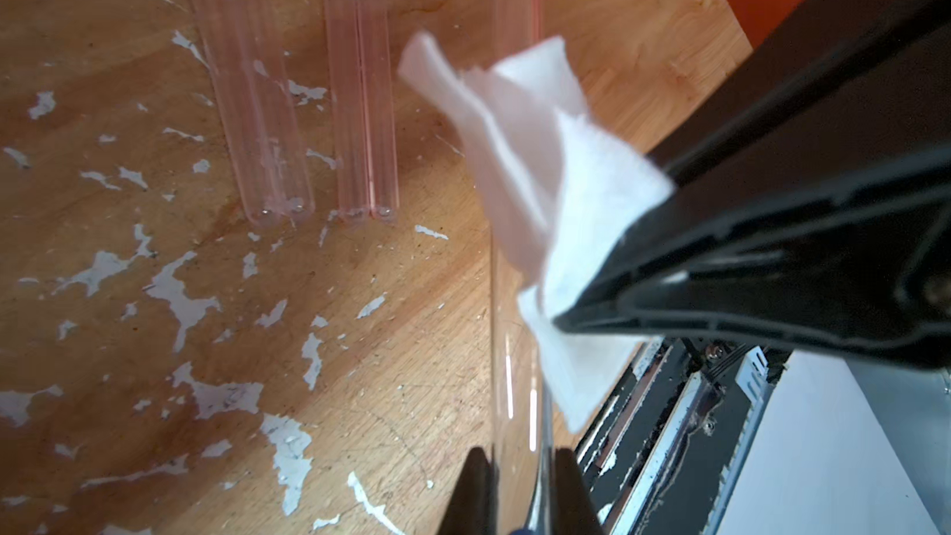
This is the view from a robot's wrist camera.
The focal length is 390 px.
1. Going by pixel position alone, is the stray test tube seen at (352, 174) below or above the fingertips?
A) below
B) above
B
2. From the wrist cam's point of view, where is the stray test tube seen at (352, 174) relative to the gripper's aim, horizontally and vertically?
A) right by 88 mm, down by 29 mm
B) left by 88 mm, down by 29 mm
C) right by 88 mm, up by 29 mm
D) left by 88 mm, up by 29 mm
D
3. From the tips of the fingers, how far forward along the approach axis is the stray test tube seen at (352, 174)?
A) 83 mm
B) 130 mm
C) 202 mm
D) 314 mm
B
